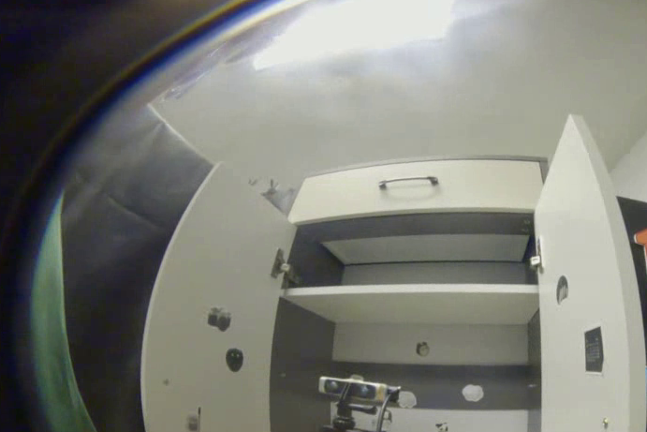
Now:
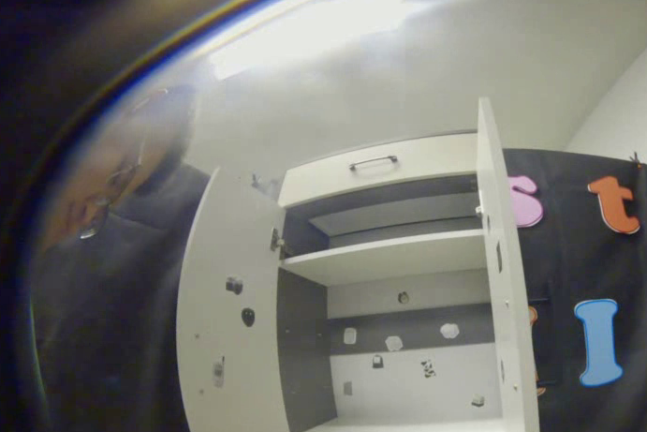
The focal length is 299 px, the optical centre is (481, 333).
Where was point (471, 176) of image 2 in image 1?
[521, 214]
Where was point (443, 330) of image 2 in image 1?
[465, 391]
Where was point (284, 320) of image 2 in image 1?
[279, 363]
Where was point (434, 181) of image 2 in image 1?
[476, 215]
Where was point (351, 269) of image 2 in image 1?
[366, 308]
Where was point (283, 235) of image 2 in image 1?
[289, 259]
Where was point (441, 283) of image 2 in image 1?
[469, 335]
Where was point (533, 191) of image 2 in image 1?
hidden
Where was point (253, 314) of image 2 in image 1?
[241, 356]
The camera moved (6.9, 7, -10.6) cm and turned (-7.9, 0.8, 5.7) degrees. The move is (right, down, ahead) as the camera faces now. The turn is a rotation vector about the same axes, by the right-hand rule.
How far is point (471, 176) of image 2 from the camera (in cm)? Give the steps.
Match in image 1: (521, 214)
Lens distortion: too large to triangulate
Depth ≈ 57.1 cm
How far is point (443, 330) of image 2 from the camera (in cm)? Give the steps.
Match in image 1: (465, 391)
Lens distortion: too large to triangulate
Depth ≈ 83.4 cm
